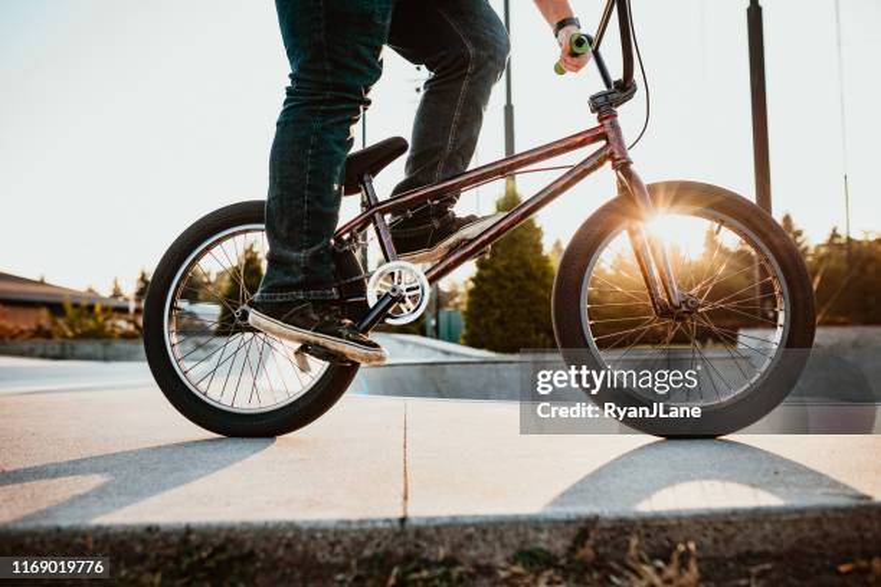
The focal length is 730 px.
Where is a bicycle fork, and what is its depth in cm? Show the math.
Position in the image: (652, 252)
Edge pixels: (622, 166), (672, 315)
Span in pixels = sqrt((672 - 622)^2 + (315 - 166)^2) = 157 px
Real span ≈ 31.1 cm
Depth = focal length * real span / span in pixels = 730 * 31.1 / 157 = 144.6 cm
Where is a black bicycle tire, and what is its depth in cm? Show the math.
Position in the image: (757, 228)
Edge pixels: (570, 245), (806, 360)
Span in pixels = sqrt((806 - 570)^2 + (360 - 245)^2) = 263 px
Real span ≈ 50.8 cm
Depth = focal length * real span / span in pixels = 730 * 50.8 / 263 = 141.0 cm
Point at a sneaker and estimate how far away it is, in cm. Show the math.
Position in the image: (315, 328)
Edge pixels: (251, 307), (386, 354)
Span in pixels = sqrt((386 - 251)^2 + (354 - 307)^2) = 143 px
Real span ≈ 25.8 cm
Depth = focal length * real span / span in pixels = 730 * 25.8 / 143 = 131.7 cm
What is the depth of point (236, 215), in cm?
150.4
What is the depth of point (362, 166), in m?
1.439
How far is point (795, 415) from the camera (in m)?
1.906
